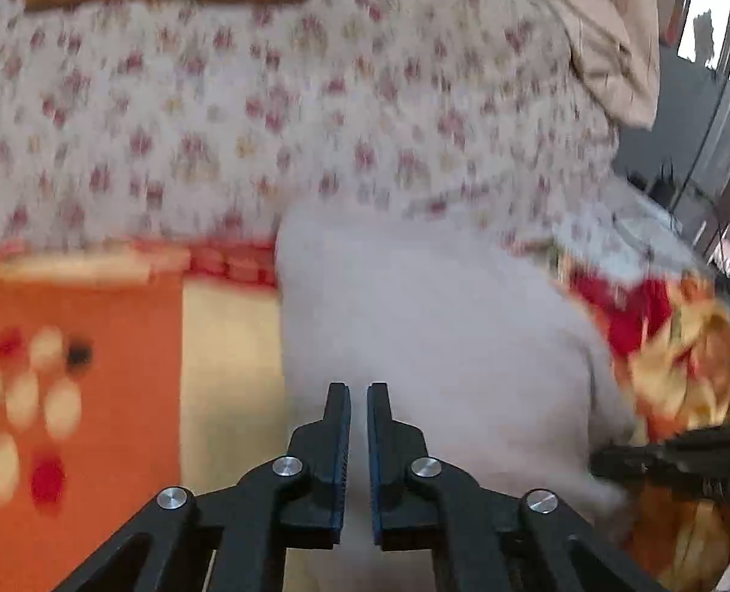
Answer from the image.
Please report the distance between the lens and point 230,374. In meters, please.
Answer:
roughly 0.229 meters
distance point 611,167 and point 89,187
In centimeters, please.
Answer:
roughly 93.3 centimeters
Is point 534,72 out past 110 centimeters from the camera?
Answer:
no
